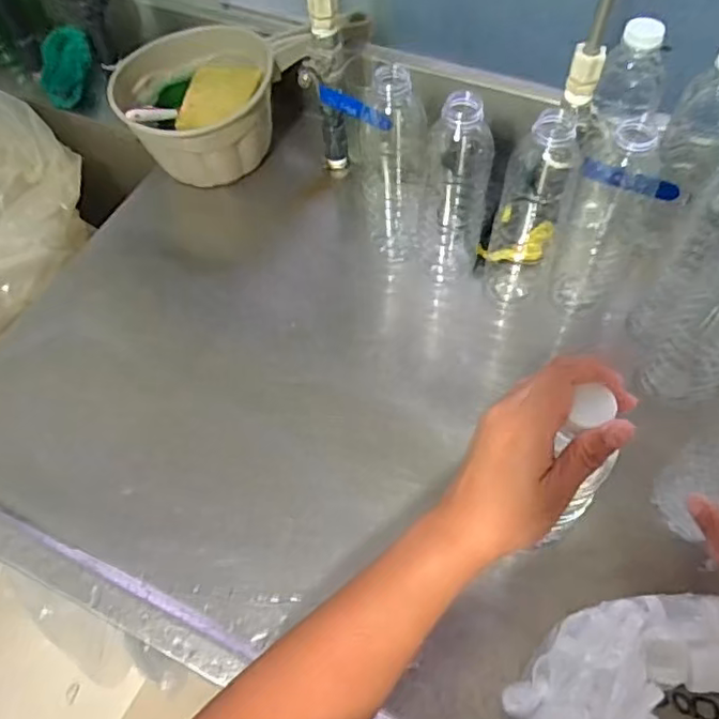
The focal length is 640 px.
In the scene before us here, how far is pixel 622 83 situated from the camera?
0.557 m

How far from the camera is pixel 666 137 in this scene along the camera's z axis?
1.906ft

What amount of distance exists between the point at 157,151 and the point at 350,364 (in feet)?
1.048

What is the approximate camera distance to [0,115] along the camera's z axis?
75.1 cm

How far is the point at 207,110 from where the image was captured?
2.261 feet

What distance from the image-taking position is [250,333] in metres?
0.655

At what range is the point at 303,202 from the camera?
786 mm

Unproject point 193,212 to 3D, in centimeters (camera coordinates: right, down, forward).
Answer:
(-19.7, -17.5, 76.0)

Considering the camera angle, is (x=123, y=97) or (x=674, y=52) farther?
(x=123, y=97)

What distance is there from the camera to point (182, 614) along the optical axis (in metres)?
0.502

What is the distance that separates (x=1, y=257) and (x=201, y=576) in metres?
0.423

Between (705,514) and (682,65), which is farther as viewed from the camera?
(682,65)

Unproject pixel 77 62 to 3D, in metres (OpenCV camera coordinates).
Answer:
(-0.373, -0.393, 0.847)

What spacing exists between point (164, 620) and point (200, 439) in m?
0.163

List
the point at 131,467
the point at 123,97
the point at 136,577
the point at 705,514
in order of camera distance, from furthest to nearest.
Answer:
the point at 123,97 → the point at 131,467 → the point at 136,577 → the point at 705,514

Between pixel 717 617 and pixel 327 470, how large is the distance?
1.037 feet

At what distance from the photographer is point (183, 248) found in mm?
737

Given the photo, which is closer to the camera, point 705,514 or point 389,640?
point 389,640

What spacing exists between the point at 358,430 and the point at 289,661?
26.9 cm

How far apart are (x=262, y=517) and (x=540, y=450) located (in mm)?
291

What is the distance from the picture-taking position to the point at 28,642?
5.123ft

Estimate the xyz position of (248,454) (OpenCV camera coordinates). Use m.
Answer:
(-0.102, 0.087, 0.591)

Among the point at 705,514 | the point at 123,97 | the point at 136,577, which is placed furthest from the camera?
the point at 123,97
